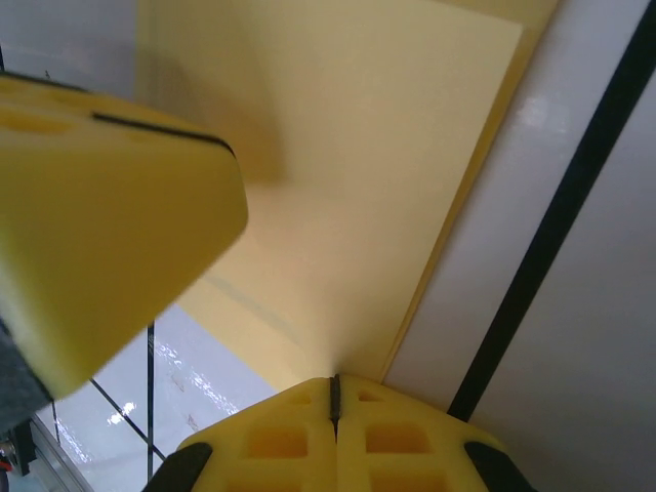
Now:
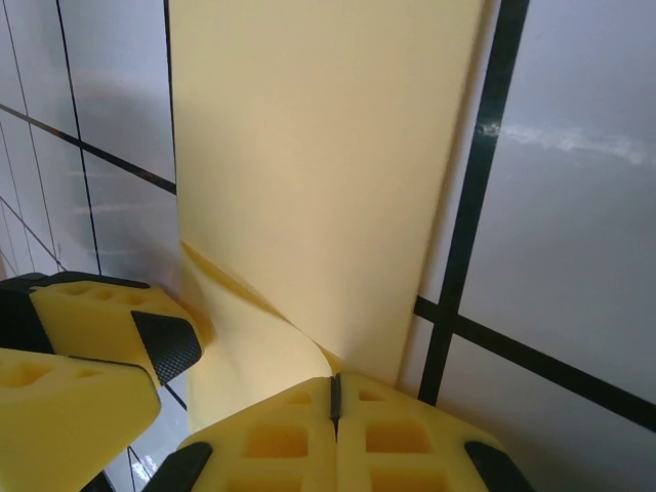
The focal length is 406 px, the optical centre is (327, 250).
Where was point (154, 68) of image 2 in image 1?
out of view
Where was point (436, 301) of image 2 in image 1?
moved
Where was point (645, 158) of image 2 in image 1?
out of view
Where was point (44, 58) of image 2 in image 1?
out of view
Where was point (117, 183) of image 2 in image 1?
out of view
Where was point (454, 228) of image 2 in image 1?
moved
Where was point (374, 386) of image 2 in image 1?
on the gripper
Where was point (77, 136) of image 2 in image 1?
out of view
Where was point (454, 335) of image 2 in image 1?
moved
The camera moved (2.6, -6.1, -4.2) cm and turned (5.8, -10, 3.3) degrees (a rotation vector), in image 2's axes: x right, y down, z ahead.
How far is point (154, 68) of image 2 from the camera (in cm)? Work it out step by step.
In image 1: out of view, so can't triangulate
Depth ≈ 12.8 cm
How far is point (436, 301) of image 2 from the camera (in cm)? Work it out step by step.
In image 1: it moved, so can't triangulate
Depth ≈ 7.5 cm
